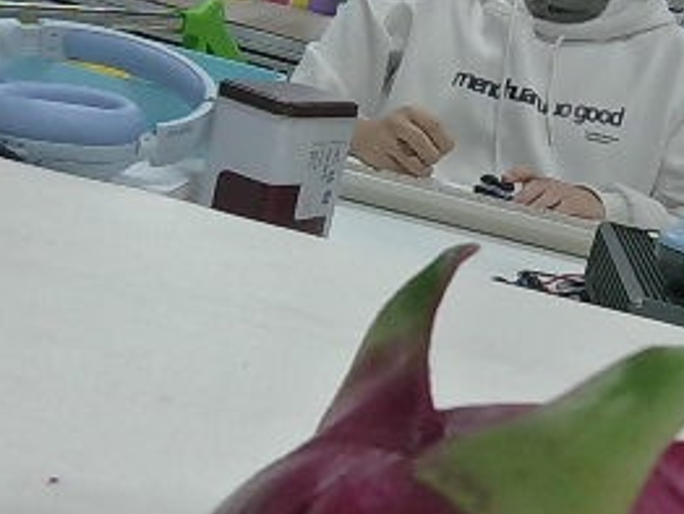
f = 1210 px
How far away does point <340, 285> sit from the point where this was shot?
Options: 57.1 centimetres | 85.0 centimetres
57.1 centimetres
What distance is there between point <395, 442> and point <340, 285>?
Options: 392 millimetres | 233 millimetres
392 millimetres
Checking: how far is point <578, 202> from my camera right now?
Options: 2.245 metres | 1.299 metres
1.299 metres
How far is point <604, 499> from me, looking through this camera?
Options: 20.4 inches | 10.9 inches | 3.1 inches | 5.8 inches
5.8 inches
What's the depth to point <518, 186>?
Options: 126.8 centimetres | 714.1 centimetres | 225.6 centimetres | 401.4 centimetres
126.8 centimetres
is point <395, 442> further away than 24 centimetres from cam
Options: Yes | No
No
